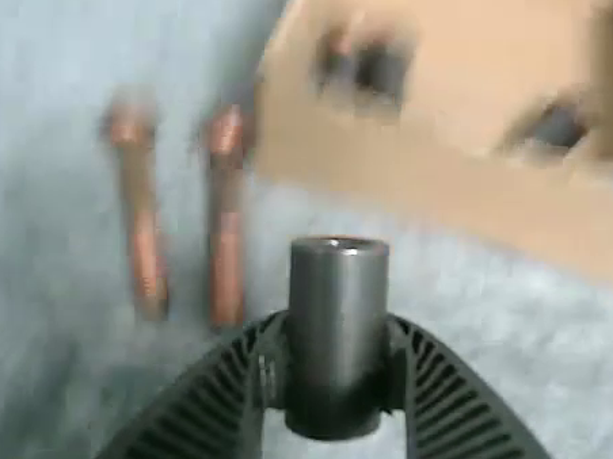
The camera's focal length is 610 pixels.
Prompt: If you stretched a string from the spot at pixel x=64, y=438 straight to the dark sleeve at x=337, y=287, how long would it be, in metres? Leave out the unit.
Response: 0.10

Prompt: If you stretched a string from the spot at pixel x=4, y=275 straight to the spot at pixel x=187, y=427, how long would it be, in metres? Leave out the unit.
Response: 0.13

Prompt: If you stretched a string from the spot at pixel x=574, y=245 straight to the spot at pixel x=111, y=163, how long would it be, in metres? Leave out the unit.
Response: 0.17

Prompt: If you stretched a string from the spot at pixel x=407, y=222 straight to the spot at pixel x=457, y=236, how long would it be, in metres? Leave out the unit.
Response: 0.02

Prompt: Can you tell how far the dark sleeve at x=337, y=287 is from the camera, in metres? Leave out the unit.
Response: 0.11

